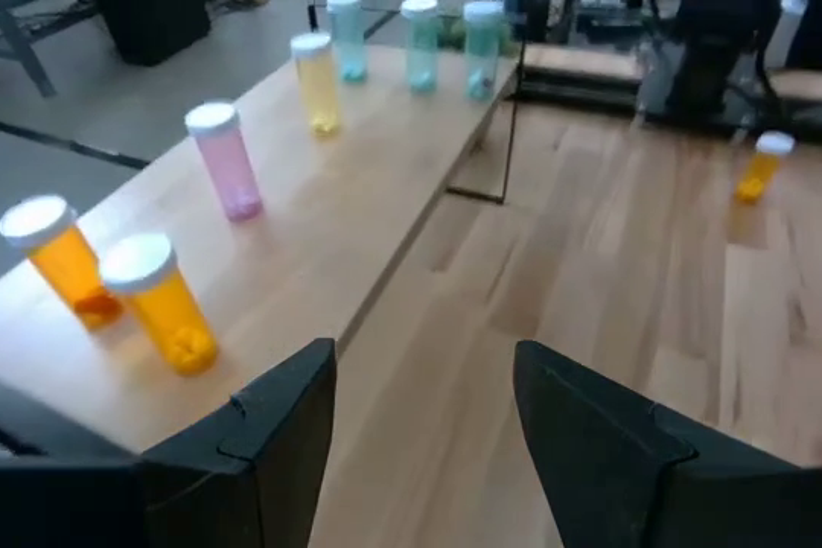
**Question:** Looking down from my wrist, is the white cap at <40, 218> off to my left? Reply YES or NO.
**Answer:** YES.

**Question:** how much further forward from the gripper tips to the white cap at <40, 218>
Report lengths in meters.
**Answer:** I'd say 0.098 m.

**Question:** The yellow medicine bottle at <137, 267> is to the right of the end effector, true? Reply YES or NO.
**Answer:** NO.

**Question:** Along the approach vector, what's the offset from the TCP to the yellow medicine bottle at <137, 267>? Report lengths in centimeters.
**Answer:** 6.8 cm forward.

